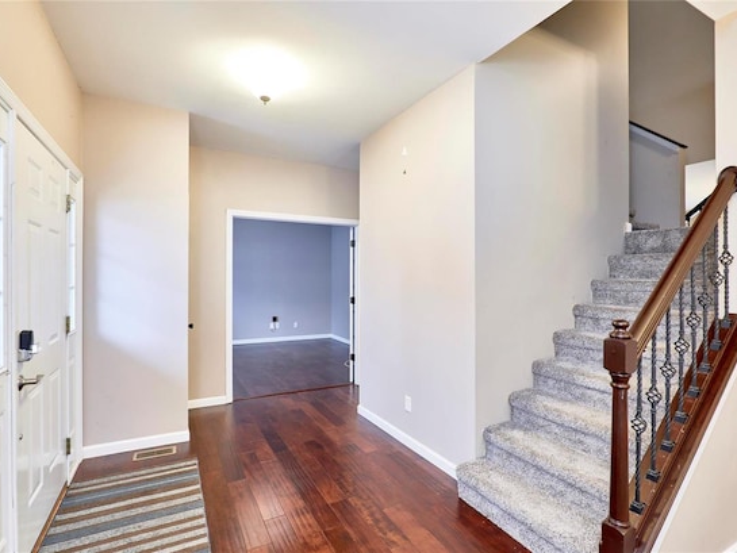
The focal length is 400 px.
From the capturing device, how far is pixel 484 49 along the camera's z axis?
2.45 meters

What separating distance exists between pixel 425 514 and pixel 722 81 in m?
2.81

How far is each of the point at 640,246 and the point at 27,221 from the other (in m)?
4.03

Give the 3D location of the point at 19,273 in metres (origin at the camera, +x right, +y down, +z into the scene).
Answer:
(-1.56, -0.01, 1.79)

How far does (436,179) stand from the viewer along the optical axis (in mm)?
2968

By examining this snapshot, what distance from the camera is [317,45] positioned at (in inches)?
94.2

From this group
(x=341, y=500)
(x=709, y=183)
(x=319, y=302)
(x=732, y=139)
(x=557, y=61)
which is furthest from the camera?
(x=319, y=302)

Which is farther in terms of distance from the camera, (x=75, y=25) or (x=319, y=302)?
(x=319, y=302)

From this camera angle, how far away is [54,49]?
2.28 meters

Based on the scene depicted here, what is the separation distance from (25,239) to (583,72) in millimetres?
3772

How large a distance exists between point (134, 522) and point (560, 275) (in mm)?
3149

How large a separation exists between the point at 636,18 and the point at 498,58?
3.21 m

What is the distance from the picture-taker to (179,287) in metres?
3.31

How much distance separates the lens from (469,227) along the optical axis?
265 centimetres

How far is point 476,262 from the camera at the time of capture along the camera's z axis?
2608 mm

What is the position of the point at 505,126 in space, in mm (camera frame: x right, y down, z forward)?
(932, -1025, 2731)

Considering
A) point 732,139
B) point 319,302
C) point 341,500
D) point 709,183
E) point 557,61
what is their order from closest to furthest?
point 732,139
point 341,500
point 557,61
point 709,183
point 319,302

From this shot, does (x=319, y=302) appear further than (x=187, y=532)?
Yes

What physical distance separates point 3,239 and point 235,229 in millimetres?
6370

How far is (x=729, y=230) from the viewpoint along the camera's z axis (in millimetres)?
2008

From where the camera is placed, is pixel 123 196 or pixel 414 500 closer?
pixel 414 500

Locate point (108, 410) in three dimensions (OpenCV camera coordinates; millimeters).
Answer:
(-2005, 1033, 3096)

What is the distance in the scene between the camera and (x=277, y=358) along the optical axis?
6.54 metres
